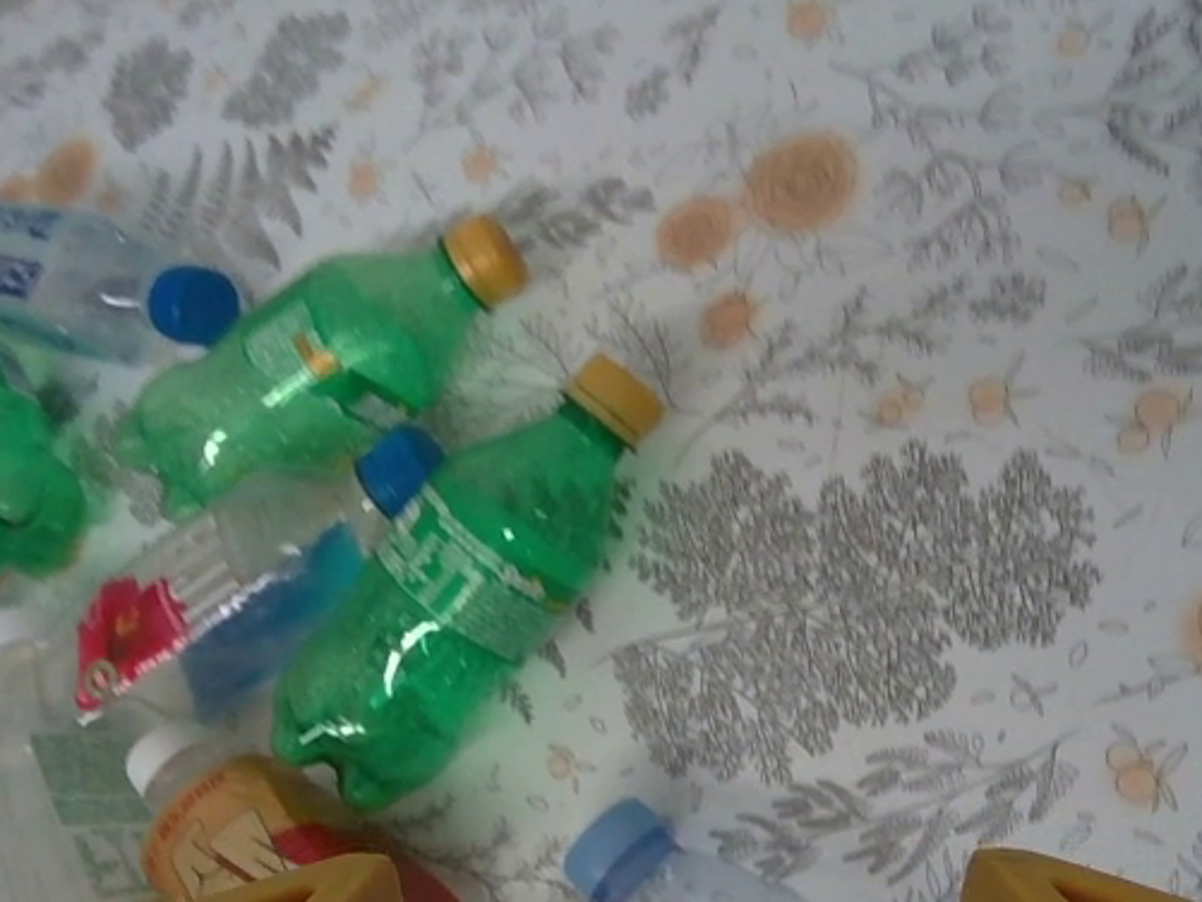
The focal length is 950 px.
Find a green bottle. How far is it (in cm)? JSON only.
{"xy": [490, 555], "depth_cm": 27.6}
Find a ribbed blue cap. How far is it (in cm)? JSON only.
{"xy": [404, 459], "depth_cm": 31.5}
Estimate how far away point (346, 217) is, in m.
0.40
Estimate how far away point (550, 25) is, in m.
0.39
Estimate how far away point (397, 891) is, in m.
0.09
